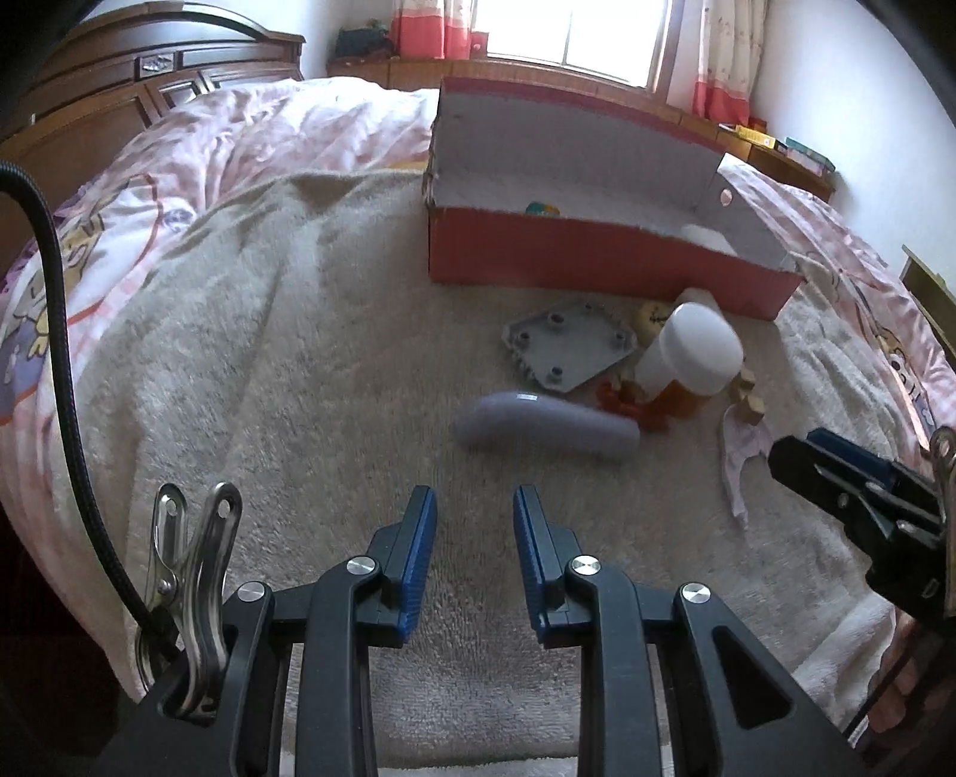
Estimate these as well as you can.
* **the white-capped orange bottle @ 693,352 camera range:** 0.132 meters
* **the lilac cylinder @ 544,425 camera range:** 0.135 meters
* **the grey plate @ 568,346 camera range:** 0.173 meters
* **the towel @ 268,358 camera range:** 0.152 meters
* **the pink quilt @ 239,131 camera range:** 0.376 meters
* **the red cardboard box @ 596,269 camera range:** 0.187 meters
